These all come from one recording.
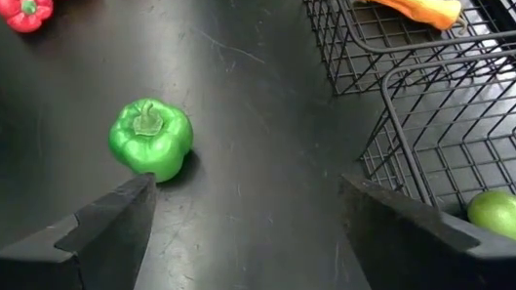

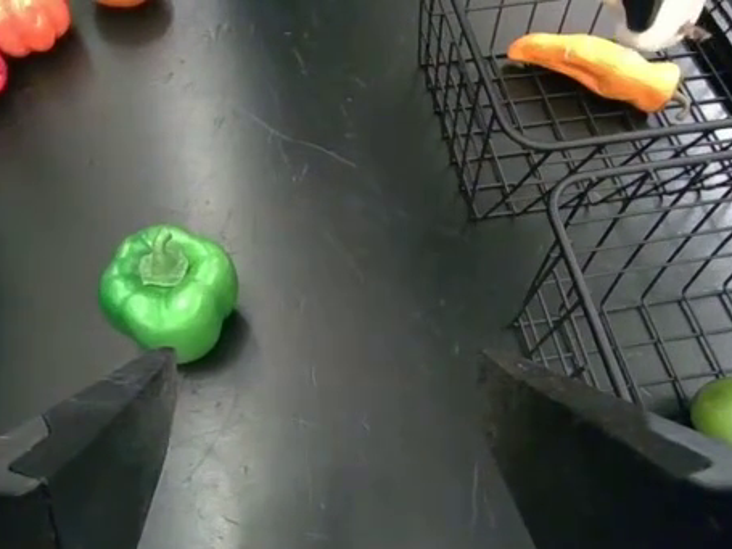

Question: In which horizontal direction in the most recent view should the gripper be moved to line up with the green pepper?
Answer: left

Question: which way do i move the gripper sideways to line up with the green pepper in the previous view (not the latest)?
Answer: left

